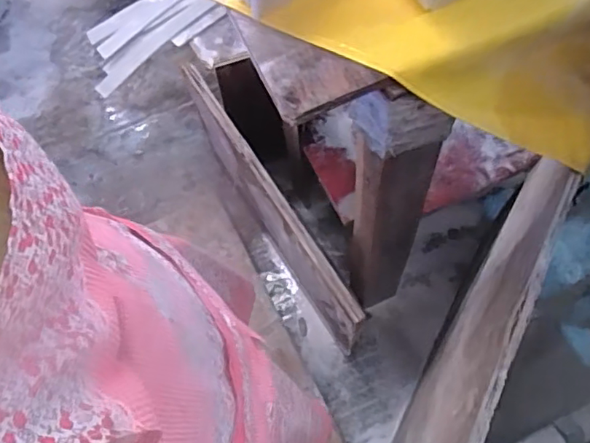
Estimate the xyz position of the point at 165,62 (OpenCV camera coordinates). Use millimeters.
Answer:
(-348, -428, 1473)

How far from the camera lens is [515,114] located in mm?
588

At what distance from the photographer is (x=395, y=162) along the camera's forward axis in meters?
0.639

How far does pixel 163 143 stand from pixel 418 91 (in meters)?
0.994

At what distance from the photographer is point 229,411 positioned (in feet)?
1.321

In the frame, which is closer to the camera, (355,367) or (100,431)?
(100,431)

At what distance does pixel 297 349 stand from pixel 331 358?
0.075 metres

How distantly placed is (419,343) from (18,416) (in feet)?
3.508

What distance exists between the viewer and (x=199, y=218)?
1.319 m

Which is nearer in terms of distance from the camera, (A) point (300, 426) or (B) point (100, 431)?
(B) point (100, 431)

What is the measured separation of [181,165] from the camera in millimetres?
1371

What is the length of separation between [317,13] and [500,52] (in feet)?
0.606

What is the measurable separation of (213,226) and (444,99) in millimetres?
845

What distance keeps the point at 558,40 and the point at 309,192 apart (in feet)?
2.446

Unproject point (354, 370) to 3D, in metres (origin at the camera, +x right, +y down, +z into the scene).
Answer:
(0.126, 0.317, 1.166)

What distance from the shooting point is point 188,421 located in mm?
336

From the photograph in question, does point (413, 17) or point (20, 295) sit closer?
point (20, 295)

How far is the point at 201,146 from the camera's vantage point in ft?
4.522

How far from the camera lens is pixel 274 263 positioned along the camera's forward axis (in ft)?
4.136

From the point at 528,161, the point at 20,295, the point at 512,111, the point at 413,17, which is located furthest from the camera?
the point at 528,161

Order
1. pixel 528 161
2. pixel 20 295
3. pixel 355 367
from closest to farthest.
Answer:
pixel 20 295
pixel 528 161
pixel 355 367

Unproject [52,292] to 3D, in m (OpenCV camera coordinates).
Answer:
(-0.095, 0.028, 0.214)

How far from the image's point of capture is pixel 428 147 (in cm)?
65.5
